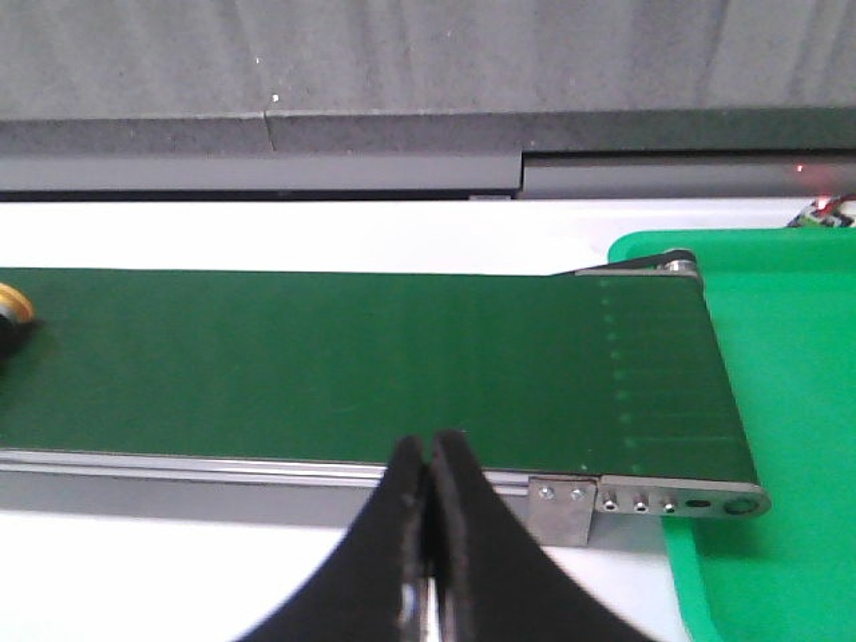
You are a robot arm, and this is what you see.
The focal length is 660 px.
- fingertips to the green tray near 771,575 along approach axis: 18.4 centimetres.
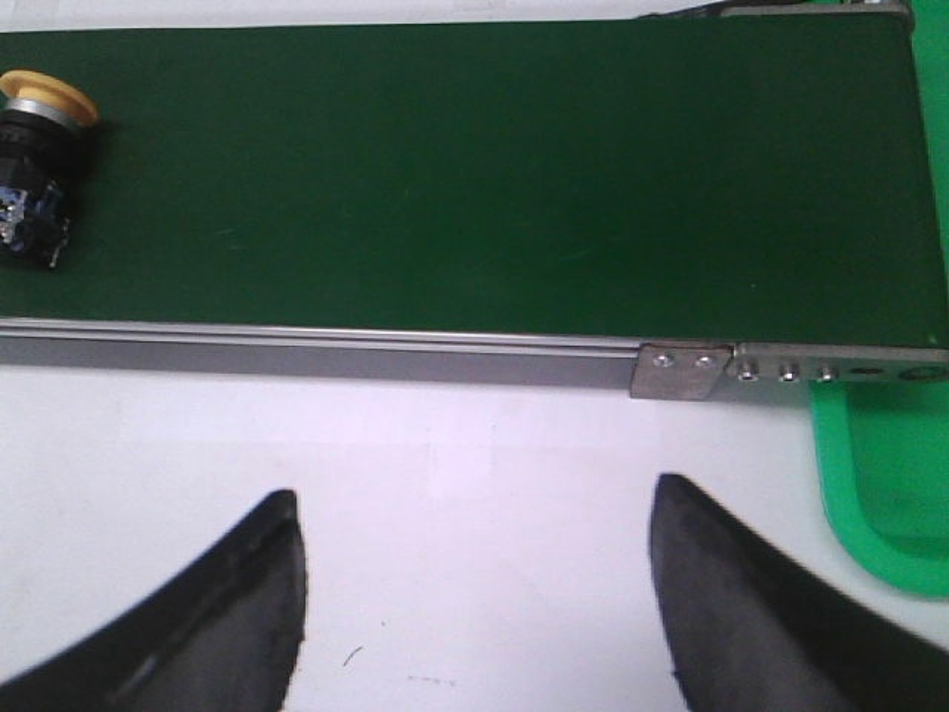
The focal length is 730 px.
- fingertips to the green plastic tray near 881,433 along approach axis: 19.2 centimetres.
